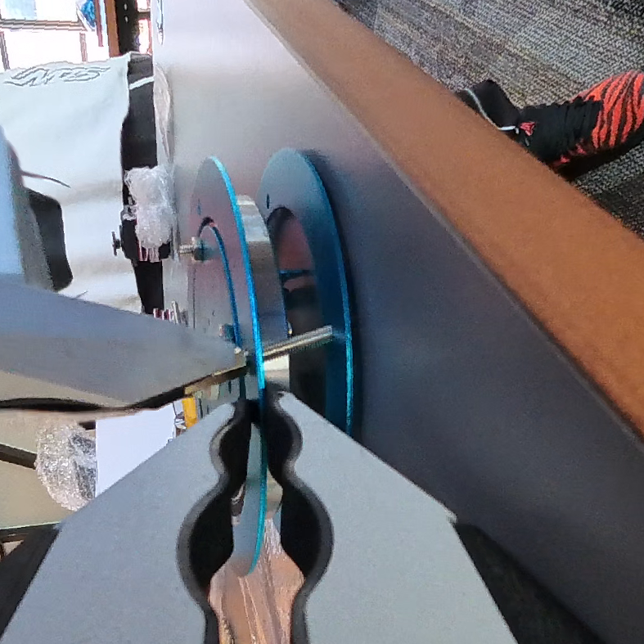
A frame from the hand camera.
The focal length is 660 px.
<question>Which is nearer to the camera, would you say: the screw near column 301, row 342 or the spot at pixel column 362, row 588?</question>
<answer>The spot at pixel column 362, row 588.</answer>
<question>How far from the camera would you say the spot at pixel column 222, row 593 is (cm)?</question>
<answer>40.3 cm.</answer>
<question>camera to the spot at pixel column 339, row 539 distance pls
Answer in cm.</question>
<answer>9.0 cm.</answer>
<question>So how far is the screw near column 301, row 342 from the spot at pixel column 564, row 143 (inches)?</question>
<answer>43.6 in.</answer>
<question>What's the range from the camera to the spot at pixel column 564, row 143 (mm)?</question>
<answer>1162 mm.</answer>
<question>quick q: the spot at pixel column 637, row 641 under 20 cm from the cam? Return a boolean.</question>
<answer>True</answer>
